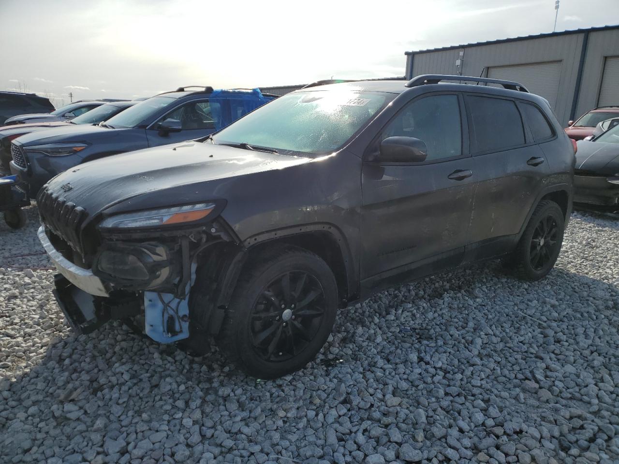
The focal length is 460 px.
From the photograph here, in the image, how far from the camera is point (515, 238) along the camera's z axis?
431 cm

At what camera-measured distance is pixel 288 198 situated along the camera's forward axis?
2.65 m

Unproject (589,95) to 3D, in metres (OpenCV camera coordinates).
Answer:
(10.66, -5.19, 17.50)

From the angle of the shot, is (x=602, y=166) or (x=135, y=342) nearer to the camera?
(x=135, y=342)

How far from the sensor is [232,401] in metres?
2.70

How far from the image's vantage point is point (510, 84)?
4.45 metres

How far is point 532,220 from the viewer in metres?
4.43

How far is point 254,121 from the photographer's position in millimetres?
3846

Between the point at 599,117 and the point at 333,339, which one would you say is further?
the point at 599,117

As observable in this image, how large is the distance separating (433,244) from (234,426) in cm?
195

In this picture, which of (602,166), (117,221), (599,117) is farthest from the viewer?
(599,117)

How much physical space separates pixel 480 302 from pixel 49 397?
3.48 metres

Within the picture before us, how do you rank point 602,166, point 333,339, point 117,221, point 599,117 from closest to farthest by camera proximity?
point 117,221, point 333,339, point 602,166, point 599,117

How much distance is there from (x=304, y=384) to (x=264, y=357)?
1.11 feet

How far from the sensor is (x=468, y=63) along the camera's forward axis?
21.5m

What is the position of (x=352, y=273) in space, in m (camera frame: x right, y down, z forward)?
(0.29, 0.27, 3.05)

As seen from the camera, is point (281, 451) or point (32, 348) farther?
point (32, 348)

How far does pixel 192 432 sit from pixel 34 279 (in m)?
2.84

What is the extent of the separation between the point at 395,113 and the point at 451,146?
661 millimetres

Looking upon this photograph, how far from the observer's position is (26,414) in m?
2.58

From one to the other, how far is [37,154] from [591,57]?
18.9m

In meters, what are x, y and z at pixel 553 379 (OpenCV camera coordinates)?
(1.62, 0.98, 3.05)

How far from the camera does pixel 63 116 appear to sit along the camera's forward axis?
11.8 m
